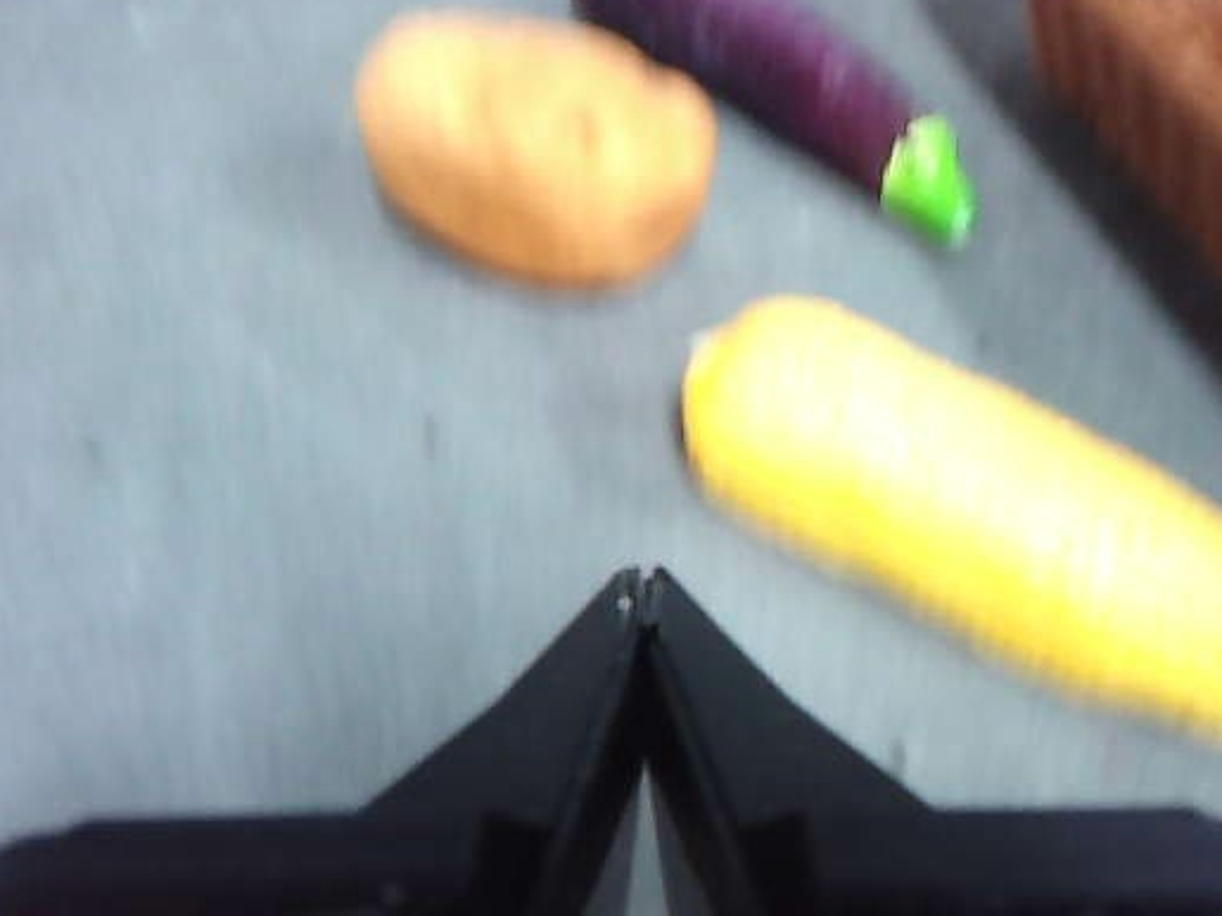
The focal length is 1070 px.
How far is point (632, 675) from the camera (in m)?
0.112
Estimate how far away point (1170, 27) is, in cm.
28.8
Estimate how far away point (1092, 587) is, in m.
0.203
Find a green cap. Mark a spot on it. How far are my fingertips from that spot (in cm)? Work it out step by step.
Where the fingertips would meet: at (641, 604), depth ≈ 13.3 cm
Green cap: at (926, 188), depth ≈ 31.3 cm
Ahead = object depth - fingertip depth = 31.3 - 13.3 = 18.0 cm
Right of the fingertips ≈ 8.3 cm
Down from the fingertips ≈ -8.4 cm
Straight-line distance = √(ahead² + right² + down²) = √(18.0² + 8.3² + (-8.4)²) = 21.5 cm
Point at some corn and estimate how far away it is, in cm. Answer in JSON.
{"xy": [1028, 532], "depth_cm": 20.6}
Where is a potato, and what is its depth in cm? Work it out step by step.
Pixel: (537, 145)
Edge pixels: (360, 113), (707, 182)
Apparent span = √((707 - 360)² + (182 - 113)²) = 354 px
Real span ≈ 8.8 cm
Depth = focal length · real span / apparent span = 1070 · 8.8 / 354 = 26.6 cm
